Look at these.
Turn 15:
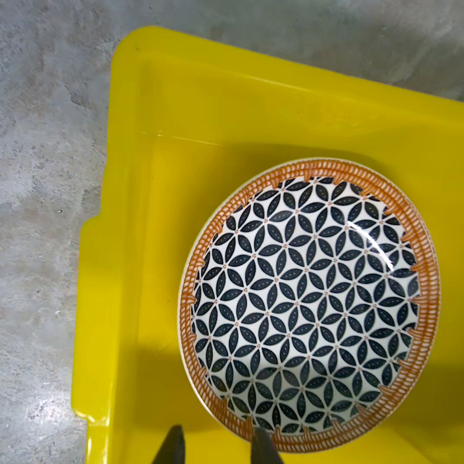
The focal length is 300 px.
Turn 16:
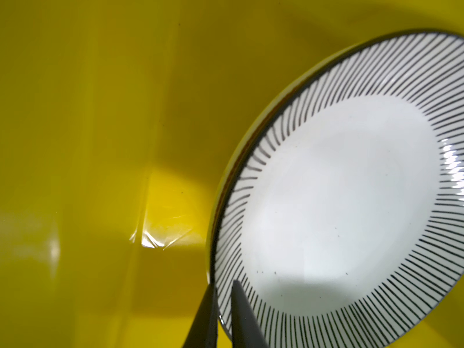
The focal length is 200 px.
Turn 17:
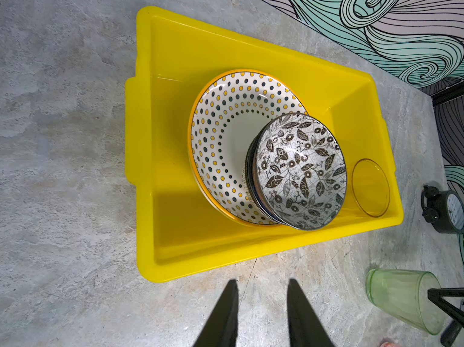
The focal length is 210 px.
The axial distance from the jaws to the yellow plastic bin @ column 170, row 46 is 0.213 m.
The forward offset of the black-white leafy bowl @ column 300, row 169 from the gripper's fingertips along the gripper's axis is 0.177 m.
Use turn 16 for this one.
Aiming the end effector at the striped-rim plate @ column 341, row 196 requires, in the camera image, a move up.
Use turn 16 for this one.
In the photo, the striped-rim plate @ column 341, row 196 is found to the right of the gripper.
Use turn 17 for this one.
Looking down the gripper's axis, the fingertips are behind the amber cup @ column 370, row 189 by 0.246 m.
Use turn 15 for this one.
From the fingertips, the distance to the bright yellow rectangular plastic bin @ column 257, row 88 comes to 0.140 m.
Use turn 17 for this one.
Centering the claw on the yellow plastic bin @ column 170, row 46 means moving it 0.104 m left and 0.102 m up.
